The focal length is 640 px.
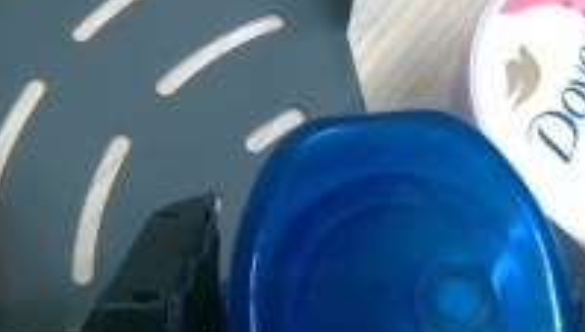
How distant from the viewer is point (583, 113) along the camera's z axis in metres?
0.17

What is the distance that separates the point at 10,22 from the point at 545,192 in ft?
0.67

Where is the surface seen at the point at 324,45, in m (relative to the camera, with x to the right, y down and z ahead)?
(0.012, -0.046, 0.251)

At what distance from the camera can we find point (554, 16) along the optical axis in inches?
7.10

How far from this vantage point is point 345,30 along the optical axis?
253 millimetres

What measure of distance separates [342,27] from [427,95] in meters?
0.04

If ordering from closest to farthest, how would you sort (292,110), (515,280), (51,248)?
1. (515,280)
2. (51,248)
3. (292,110)

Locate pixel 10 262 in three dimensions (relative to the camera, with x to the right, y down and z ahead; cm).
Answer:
(-9.8, 3.4, 21.8)

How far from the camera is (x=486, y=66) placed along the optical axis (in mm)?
175

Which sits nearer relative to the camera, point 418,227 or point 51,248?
point 418,227

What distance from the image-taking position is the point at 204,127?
0.781 feet

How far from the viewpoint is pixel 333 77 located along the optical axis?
0.25 m

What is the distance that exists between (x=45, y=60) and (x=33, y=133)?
30mm

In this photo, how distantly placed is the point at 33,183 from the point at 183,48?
0.08 metres

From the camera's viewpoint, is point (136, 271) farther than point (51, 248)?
No

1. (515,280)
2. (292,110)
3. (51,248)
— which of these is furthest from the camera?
(292,110)

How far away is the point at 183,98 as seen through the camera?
0.24 meters

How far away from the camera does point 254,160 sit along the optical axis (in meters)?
0.23

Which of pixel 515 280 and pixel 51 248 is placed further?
pixel 51 248

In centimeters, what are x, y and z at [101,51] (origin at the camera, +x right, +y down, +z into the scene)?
(-7.3, -4.3, 24.7)

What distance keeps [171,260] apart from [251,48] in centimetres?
17.3

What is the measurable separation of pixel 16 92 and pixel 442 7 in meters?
0.17

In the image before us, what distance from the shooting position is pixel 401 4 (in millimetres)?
261
